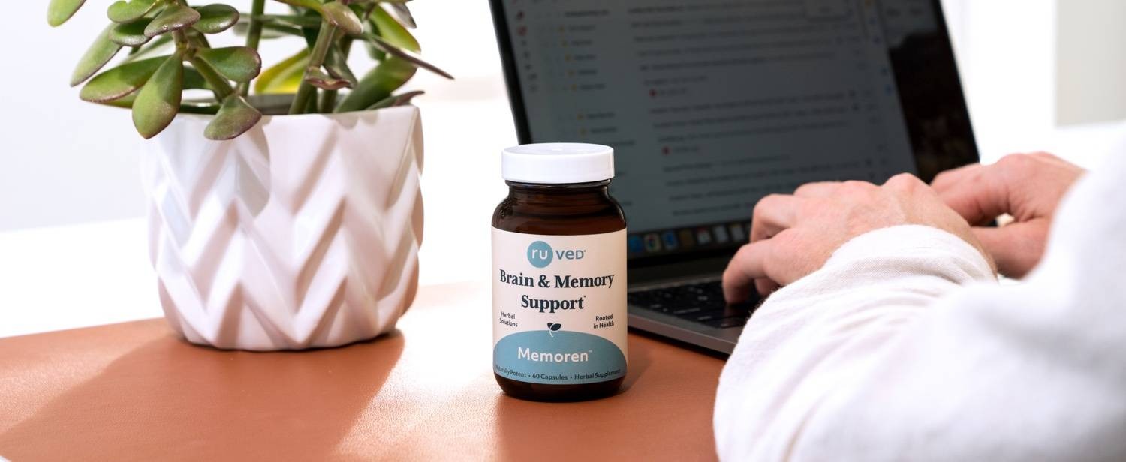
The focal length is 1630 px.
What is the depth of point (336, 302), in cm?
79.6
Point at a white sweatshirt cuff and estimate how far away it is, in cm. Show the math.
Pixel: (916, 250)
Edge pixels: (844, 243), (986, 261)
Size in pixels = sqrt((986 - 844)^2 + (261 - 243)^2) = 143 px
True size: about 6.0 cm
Distance from the camera = focal length * true size / size in pixels = 1630 * 6.0 / 143 = 68.4 cm
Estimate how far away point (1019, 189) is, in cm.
88.1
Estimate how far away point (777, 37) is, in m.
1.016
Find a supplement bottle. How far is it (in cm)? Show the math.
Pixel: (560, 275)
Edge pixels: (558, 143), (560, 399)
Size in pixels = sqrt((560 - 558)^2 + (399 - 143)^2) = 256 px
True size: about 11.1 cm
Distance from the camera = focal length * true size / size in pixels = 1630 * 11.1 / 256 = 70.7 cm
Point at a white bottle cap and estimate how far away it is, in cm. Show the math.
Pixel: (558, 163)
Edge pixels: (500, 164), (612, 162)
Size in pixels = sqrt((612 - 500)^2 + (164 - 162)^2) = 112 px
True size: about 4.8 cm
Distance from the camera = focal length * true size / size in pixels = 1630 * 4.8 / 112 = 69.9 cm
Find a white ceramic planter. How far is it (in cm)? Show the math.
Pixel: (286, 229)
Edge pixels: (151, 255), (421, 202)
Size in pixels = sqrt((421 - 151)^2 + (255 - 202)^2) = 275 px
True size: about 13.3 cm
Distance from the camera = focal length * true size / size in pixels = 1630 * 13.3 / 275 = 78.8 cm
